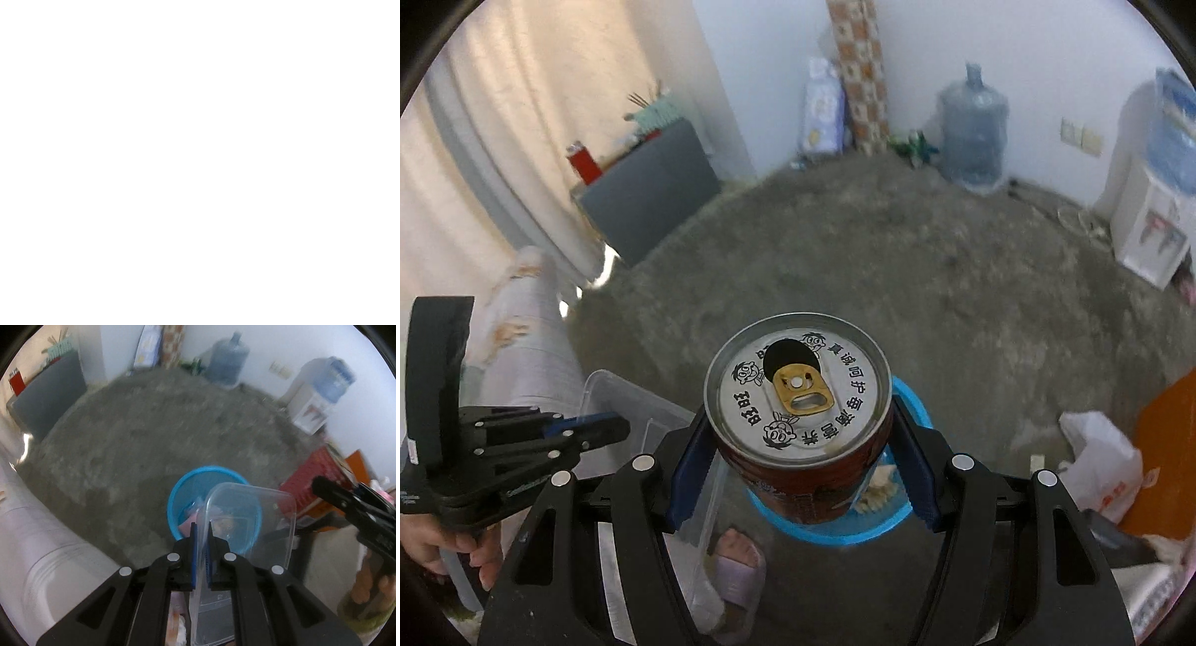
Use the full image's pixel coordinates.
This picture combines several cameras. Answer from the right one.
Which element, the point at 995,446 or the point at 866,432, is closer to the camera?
the point at 866,432

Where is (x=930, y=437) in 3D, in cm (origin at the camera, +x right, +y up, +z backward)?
(4.0, -3.5, -9.0)

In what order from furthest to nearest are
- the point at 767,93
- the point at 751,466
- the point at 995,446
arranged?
the point at 767,93, the point at 995,446, the point at 751,466

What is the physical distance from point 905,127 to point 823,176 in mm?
402

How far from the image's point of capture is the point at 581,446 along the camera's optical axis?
10.6 cm

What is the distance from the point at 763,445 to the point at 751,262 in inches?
30.94

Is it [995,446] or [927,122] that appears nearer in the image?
[995,446]

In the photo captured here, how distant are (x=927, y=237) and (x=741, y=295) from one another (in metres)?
0.51

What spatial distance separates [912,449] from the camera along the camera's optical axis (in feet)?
0.29

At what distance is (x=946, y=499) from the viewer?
0.222ft

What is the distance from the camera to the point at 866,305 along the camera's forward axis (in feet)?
2.16

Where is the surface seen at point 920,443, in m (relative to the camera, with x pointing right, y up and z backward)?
(0.036, -0.036, -0.087)

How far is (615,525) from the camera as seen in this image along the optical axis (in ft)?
0.17

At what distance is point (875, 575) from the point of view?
354 mm

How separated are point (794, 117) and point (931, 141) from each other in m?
0.57

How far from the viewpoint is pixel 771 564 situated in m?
0.39

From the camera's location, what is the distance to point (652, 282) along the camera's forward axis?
35.15 inches
